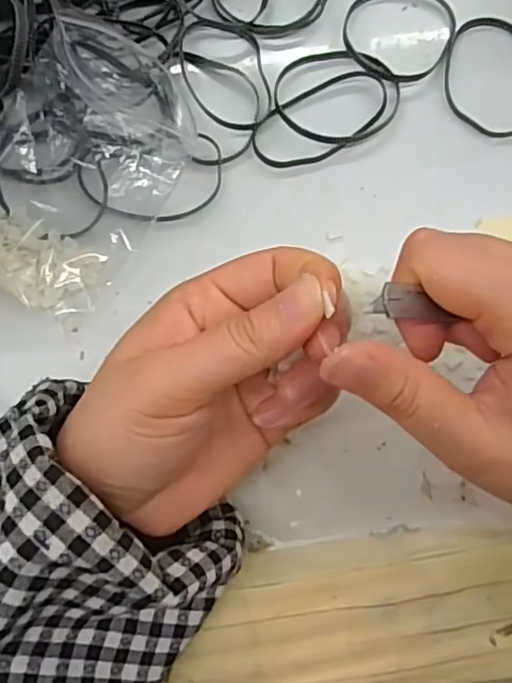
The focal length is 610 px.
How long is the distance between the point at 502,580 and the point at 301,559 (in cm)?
8.4

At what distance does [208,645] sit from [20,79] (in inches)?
10.54

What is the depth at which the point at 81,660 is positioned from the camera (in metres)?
0.22

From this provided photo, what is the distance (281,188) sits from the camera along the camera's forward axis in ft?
0.99

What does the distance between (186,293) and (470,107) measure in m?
0.19

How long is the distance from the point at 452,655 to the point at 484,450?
117mm

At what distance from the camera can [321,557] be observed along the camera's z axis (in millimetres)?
262

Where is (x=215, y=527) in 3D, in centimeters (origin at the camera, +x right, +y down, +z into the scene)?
(-1.5, 7.0, 23.6)

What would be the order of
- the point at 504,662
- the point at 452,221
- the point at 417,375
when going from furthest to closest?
the point at 452,221 → the point at 504,662 → the point at 417,375

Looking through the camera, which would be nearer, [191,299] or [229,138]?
[191,299]

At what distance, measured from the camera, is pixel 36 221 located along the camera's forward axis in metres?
0.30

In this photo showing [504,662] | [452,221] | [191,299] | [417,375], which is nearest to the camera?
[417,375]

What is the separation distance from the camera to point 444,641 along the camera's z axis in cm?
25.0

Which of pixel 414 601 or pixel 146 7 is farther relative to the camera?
pixel 146 7

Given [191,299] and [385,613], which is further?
[385,613]

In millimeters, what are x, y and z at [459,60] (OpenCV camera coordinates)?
(108, -149, 310)

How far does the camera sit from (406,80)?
1.008 feet

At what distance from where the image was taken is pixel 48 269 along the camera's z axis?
0.29m

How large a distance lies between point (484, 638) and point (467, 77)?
0.27 m

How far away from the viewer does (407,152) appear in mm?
299

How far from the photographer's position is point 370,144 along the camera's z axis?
30.1cm

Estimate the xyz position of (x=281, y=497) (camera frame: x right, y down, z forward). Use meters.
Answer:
(0.011, 0.068, 0.271)
